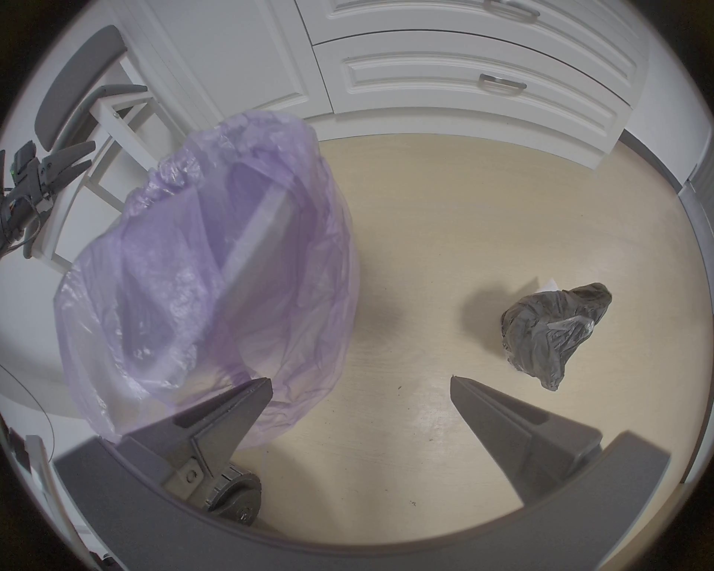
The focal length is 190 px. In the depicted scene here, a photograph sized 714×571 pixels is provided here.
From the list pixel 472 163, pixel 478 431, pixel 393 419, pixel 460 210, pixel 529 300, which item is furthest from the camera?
pixel 472 163

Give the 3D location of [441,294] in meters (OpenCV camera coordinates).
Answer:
(0.128, 0.012, 0.276)

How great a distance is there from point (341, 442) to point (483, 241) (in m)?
0.387

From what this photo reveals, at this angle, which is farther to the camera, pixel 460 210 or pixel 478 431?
pixel 460 210

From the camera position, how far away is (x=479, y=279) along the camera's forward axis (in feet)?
0.886

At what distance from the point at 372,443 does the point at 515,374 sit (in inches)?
8.93

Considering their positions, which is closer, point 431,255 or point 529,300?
point 529,300

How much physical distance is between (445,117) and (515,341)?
0.515 m

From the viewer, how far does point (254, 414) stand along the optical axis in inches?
2.80

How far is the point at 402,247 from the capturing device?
315 mm

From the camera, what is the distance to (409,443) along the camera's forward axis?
21.4 cm

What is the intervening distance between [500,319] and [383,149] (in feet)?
1.480

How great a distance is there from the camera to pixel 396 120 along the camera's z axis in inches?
15.47

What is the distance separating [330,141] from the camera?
47.5cm

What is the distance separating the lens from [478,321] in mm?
251

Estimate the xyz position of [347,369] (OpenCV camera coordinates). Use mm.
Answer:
(-14, 121, 267)

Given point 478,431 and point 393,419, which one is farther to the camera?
point 393,419

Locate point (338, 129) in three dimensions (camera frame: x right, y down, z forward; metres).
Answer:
(-0.049, -0.434, 0.442)

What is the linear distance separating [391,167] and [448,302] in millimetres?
317

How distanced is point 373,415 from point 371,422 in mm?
11

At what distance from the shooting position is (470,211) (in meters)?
0.312

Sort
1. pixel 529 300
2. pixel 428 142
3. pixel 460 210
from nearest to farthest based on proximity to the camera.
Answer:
1. pixel 529 300
2. pixel 460 210
3. pixel 428 142

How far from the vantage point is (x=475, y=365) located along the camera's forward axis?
0.232 meters
